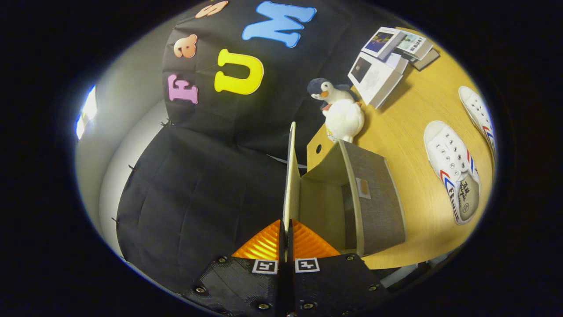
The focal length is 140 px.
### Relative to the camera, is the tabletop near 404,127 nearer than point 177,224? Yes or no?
yes

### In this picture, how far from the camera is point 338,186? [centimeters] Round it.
45cm

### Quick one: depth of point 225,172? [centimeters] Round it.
92cm

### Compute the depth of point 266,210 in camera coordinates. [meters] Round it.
0.89m

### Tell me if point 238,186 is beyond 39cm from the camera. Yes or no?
yes

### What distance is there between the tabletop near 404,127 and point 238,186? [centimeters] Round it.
93cm

